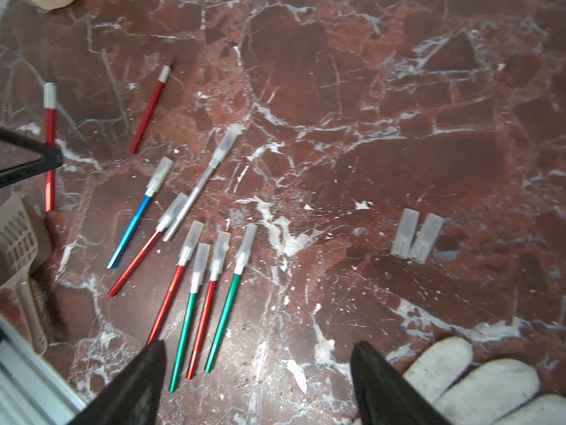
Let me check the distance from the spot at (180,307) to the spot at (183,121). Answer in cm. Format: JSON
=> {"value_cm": 20.6}
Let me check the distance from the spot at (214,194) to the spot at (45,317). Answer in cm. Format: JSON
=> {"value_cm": 26.9}
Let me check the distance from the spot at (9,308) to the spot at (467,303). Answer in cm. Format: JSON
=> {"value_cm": 53.0}
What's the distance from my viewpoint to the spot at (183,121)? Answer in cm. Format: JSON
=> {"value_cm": 28.5}
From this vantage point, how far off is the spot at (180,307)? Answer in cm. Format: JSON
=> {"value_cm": 24.7}
